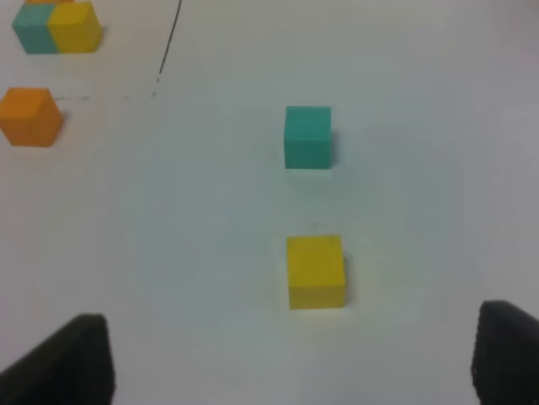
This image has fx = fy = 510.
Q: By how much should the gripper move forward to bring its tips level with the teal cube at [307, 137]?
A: 32.1 centimeters
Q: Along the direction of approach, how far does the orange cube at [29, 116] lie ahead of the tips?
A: 35.4 centimeters
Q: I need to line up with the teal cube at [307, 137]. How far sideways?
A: Right: 3.1 centimeters
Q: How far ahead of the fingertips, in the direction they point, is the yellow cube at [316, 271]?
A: 21.1 centimeters
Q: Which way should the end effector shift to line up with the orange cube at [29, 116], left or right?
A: Left
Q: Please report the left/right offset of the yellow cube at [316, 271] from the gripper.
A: Right: 3.0 centimeters
